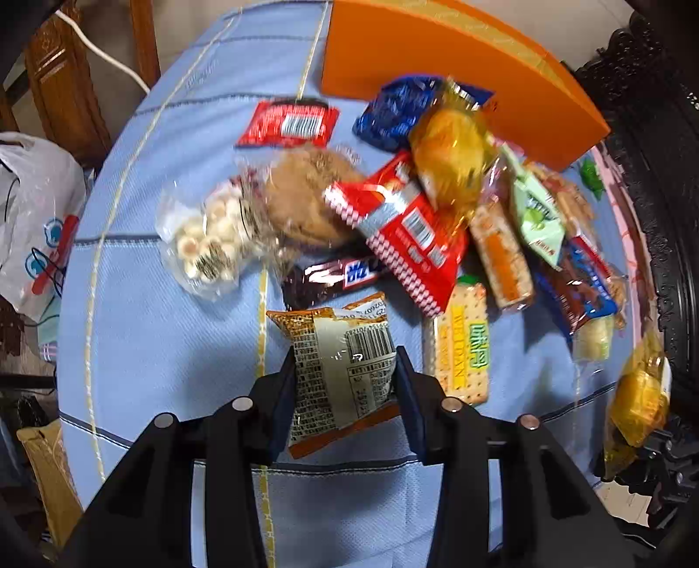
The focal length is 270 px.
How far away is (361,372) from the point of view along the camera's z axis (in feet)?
0.333

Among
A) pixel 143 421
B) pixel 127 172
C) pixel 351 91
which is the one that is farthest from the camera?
pixel 351 91

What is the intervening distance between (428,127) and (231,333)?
185 millimetres

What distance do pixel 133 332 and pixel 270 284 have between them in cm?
11.6

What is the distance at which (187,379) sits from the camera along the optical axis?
152mm

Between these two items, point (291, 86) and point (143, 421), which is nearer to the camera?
point (143, 421)

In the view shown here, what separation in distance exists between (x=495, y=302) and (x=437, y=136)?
140 mm

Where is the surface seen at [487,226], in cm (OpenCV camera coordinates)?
(9.9, -4.2, 16.6)

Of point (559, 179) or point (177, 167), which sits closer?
point (177, 167)

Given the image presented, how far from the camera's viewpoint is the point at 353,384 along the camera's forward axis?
10.1 cm

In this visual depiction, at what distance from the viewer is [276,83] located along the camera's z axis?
0.221 meters

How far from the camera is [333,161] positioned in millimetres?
171

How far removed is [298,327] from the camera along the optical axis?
11.3 centimetres

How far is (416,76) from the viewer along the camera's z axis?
0.147 m

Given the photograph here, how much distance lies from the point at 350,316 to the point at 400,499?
158mm

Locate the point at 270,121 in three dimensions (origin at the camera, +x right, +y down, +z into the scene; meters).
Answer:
(-0.063, -0.139, 0.187)

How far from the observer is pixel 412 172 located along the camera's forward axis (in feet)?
0.528
